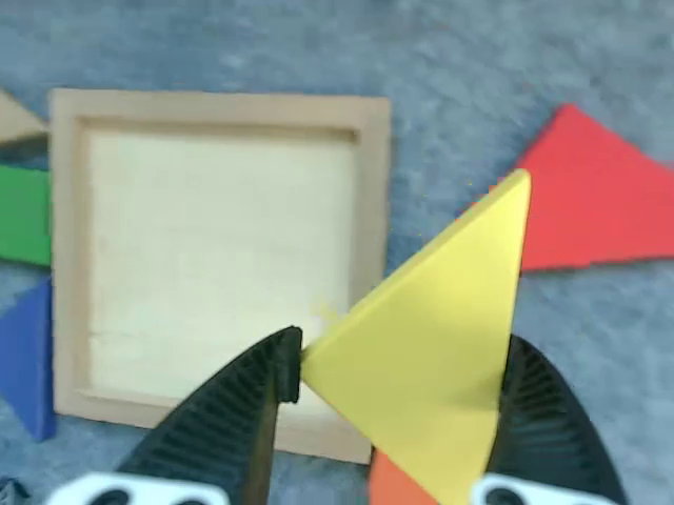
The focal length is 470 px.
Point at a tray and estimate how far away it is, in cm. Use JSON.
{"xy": [374, 210], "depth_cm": 15.5}
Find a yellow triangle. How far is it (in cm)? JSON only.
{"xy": [432, 368], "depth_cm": 10.9}
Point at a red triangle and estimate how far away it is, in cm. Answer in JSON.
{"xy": [600, 210], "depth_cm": 14.4}
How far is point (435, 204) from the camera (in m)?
0.160
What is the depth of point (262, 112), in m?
0.157
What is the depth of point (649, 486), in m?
0.154
